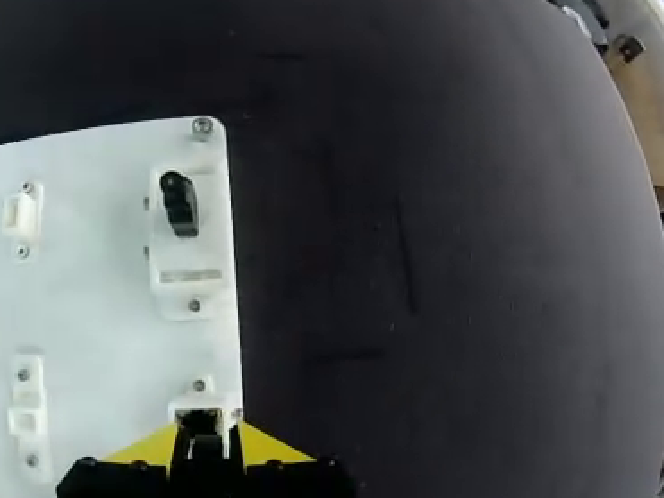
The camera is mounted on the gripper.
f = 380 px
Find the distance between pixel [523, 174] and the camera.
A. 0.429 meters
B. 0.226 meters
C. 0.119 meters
B
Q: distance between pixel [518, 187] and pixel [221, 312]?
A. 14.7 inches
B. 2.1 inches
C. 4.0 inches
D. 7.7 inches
D
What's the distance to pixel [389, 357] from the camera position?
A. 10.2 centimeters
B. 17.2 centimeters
B
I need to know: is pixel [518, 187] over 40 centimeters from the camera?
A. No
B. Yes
A
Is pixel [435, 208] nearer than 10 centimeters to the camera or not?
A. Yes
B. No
B
